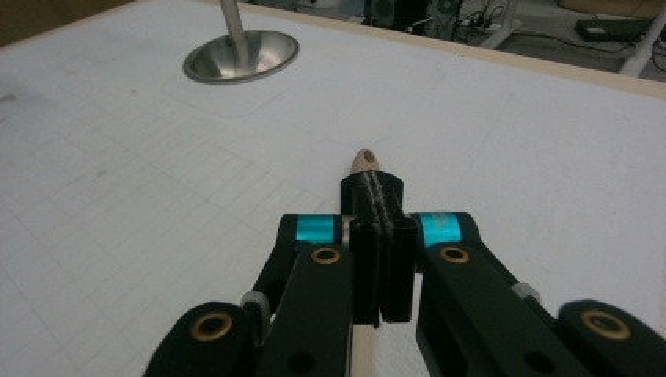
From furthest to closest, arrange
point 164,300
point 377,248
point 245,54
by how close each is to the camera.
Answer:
point 245,54 > point 164,300 > point 377,248

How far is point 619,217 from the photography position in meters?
0.22

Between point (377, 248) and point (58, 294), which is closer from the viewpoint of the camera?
point (377, 248)

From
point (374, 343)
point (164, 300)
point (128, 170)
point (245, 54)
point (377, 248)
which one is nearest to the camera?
point (377, 248)

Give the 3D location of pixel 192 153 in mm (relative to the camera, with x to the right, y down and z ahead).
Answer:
(-124, -32, 301)

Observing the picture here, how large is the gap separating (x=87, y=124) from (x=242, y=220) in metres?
0.24

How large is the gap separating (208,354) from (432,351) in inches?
1.70

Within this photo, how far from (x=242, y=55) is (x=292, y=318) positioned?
1.381ft

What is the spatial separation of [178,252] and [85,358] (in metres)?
0.07

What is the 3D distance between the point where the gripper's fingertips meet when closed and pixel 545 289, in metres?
0.14

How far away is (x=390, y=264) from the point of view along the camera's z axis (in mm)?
76

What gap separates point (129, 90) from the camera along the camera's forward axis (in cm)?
39.6

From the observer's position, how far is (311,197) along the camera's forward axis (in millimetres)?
252

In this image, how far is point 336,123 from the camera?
12.36 inches

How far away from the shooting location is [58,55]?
0.49m

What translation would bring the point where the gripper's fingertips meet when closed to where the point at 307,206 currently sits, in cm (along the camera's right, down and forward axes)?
(-2.7, 0.4, 13.4)

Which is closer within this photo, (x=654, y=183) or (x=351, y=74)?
(x=654, y=183)

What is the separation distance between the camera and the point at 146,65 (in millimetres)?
441

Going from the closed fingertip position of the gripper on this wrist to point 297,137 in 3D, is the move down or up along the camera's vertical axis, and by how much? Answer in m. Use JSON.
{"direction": "up", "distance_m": 0.054}

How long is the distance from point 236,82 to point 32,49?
38.2 centimetres

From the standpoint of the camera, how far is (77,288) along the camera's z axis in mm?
213

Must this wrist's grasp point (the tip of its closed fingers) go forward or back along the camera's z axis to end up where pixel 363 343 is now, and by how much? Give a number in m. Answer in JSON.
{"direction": "forward", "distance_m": 0.065}

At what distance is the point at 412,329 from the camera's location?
0.18 m

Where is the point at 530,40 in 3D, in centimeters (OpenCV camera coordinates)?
(101.6, -76.5, 173.4)

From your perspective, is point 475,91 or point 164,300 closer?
point 164,300

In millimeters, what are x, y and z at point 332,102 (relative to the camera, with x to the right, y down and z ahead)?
(0, -86, 340)

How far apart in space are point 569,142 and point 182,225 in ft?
1.00
